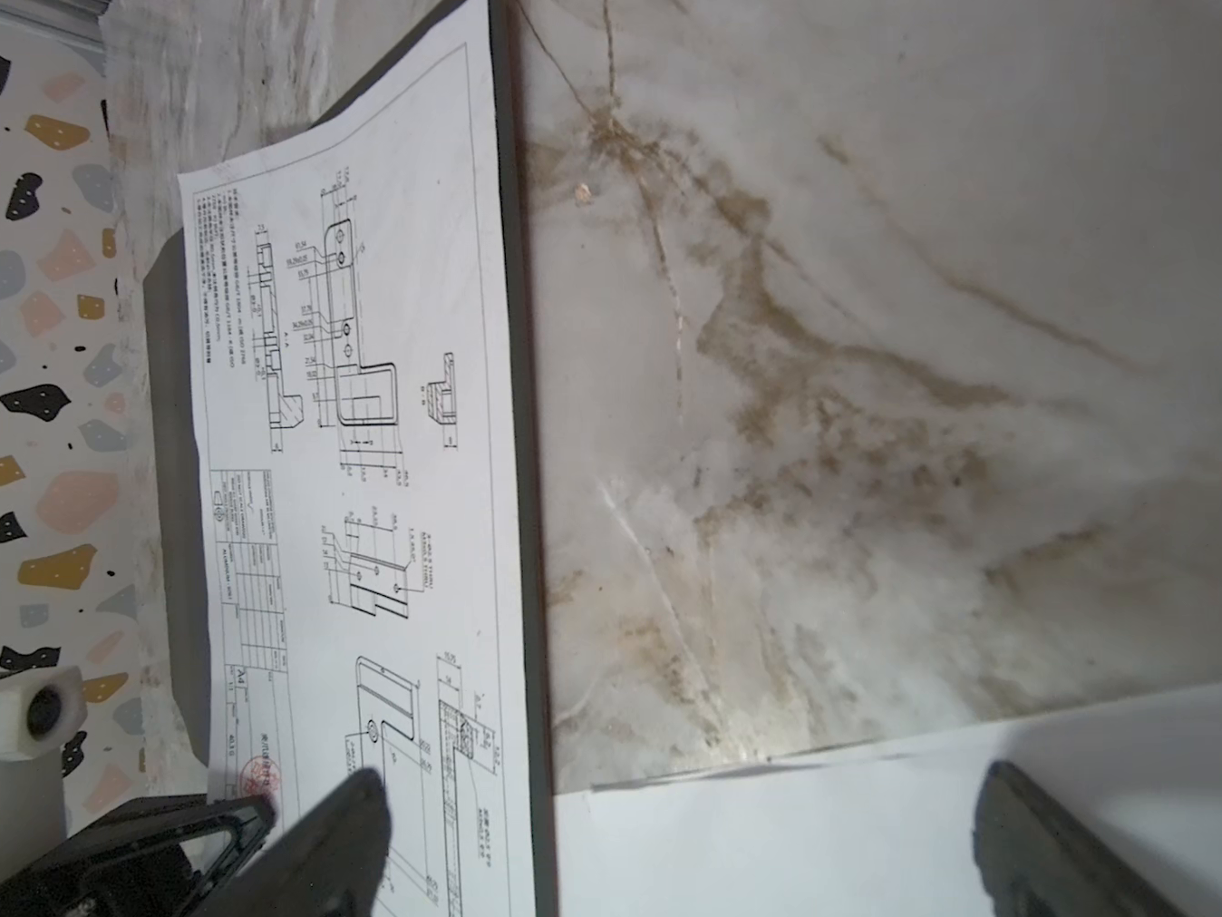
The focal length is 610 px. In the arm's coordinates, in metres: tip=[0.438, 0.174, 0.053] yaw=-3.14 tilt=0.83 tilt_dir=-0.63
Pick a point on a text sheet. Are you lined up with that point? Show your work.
Text sheet: pixel (863, 873)
Going straight down, the gripper lands at: (789, 721)
Gap right in the image ≈ 0.015 m
Gap up in the image ≈ -0.022 m
Image right, in the arm's axes = (cos(yaw), sin(yaw)) = (cos(-3.14), sin(-3.14)) = (-1.000, -0.002)
Image up, in the arm's axes = (-sin(yaw), cos(yaw)) = (0.002, -1.000)
Move = gap right × image right + gap up × image up = 0.015 × (-1.000, -0.002) + (-0.022) × (0.002, -1.000) = (-0.015, 0.022) m
Target = tip + move = (0.438, 0.174) + (-0.015, 0.022) = (0.423, 0.196) m
Distance to move = √((-0.015)² + 0.022²) = 0.027 m
Lined up (within 0.02 m)? 0.027 ≥ 0.02, so no
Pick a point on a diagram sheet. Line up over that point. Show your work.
Diagram sheet: pixel (353, 493)
Going straight down, the gripper lands at: (789, 721)
Gap right in the image ≈ -0.188 m
Gap up in the image ≈ 0.032 m
Image right, in the arm's axes = (cos(yaw), sin(yaw)) = (cos(-3.14), sin(-3.14)) = (-1.000, -0.002)
Image up, in the arm's axes = (-sin(yaw), cos(yaw)) = (0.002, -1.000)
Move = gap right × image right + gap up × image up = -0.188 × (-1.000, -0.002) + 0.032 × (0.002, -1.000) = (0.188, -0.032) m
Target = tip + move = (0.438, 0.174) + (0.188, -0.032) = (0.626, 0.142) m
Distance to move = √(0.188² + (-0.032)²) = 0.191 m
Lined up already (within 0.02 m)? 0.191 ≥ 0.02, so no
